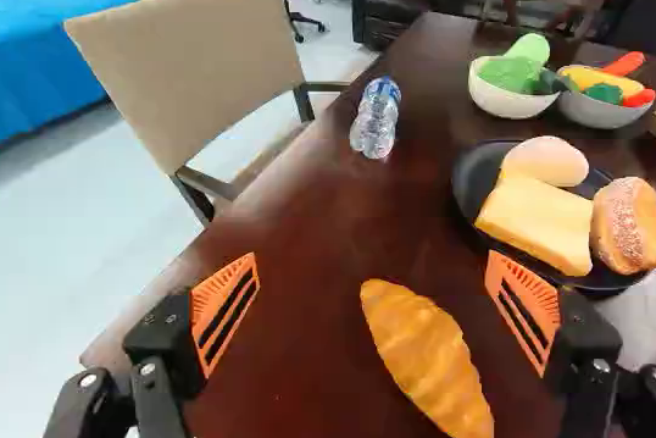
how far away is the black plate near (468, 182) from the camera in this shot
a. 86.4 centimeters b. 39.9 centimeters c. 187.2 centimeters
b.
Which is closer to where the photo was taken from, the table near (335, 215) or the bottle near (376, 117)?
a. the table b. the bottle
a.
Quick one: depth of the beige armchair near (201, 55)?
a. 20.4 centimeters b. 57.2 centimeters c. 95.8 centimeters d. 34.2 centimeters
b.
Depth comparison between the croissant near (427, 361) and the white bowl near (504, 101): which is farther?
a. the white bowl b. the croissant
a.
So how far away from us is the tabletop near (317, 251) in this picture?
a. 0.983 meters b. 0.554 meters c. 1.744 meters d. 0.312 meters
d.
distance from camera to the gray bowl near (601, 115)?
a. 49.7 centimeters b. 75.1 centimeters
a.
